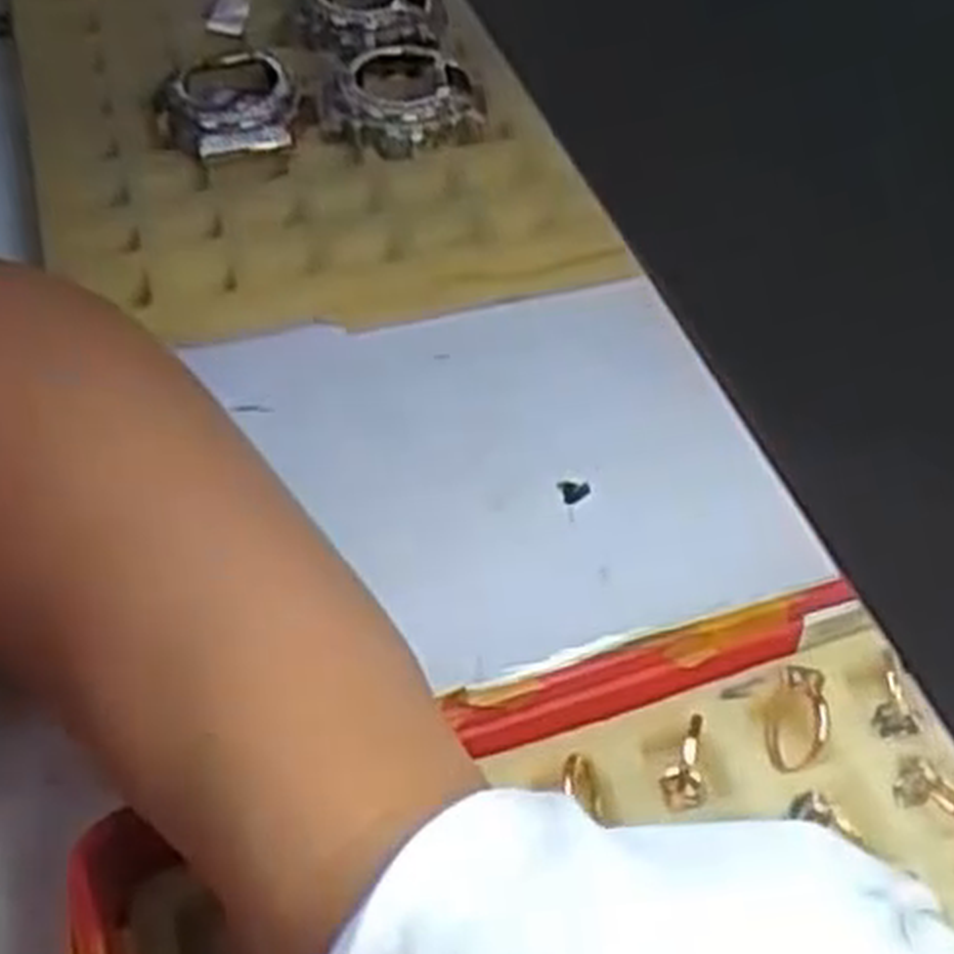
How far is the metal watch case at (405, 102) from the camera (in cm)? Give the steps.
Edges: (325, 102), (484, 102)
Real size ≈ 5.3 cm
Size in pixels = 484 - 325 = 159 px
Focal length ≈ 1340 px
Distance = focal length · real size / size in pixels = 1340 · 5.3 / 159 = 44.7 cm
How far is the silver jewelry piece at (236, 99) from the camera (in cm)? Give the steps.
Edges: (155, 106), (299, 106)
Real size ≈ 4.7 cm
Size in pixels = 299 - 155 = 144 px
Distance = focal length · real size / size in pixels = 1340 · 4.7 / 144 = 43.7 cm
